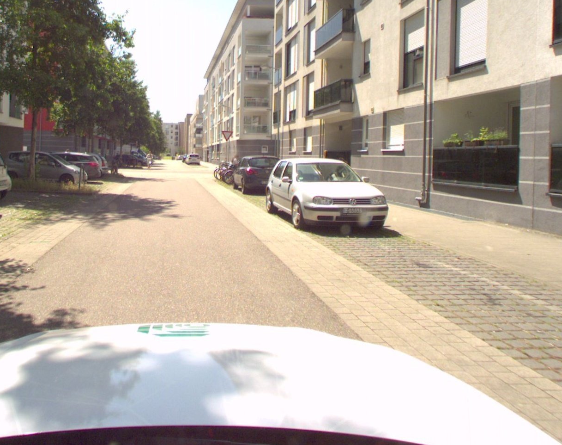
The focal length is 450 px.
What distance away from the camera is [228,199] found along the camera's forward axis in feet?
48.7

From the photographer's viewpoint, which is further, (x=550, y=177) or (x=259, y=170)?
(x=259, y=170)

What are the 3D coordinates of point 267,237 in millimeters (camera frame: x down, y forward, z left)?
(258, 8354, 319)

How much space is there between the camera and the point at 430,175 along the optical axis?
555 inches

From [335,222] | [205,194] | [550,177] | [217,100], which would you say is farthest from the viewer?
[217,100]

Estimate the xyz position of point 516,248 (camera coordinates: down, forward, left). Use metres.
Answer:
(0.32, 8.38, -3.52)

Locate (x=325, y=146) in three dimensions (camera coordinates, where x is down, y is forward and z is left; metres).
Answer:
(-3.62, 22.32, -1.90)

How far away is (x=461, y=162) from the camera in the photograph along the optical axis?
12981 millimetres

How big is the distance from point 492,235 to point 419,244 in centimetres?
190

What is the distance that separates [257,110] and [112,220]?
134 ft

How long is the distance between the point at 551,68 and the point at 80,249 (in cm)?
951

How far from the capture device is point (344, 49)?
20.2m

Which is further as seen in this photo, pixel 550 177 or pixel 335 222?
pixel 550 177

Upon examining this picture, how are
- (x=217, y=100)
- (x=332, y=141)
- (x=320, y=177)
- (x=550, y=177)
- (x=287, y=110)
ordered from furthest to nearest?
(x=217, y=100)
(x=287, y=110)
(x=332, y=141)
(x=320, y=177)
(x=550, y=177)

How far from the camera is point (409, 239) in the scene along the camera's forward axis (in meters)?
8.67

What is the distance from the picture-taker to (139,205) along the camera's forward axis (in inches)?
494

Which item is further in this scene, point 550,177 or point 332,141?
point 332,141

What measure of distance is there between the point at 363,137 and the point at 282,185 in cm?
879

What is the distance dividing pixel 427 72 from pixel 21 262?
474 inches

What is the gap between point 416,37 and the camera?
14.7 m

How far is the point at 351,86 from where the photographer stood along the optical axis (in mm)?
21641

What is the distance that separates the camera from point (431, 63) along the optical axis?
13.7m

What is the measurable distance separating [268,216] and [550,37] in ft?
21.7
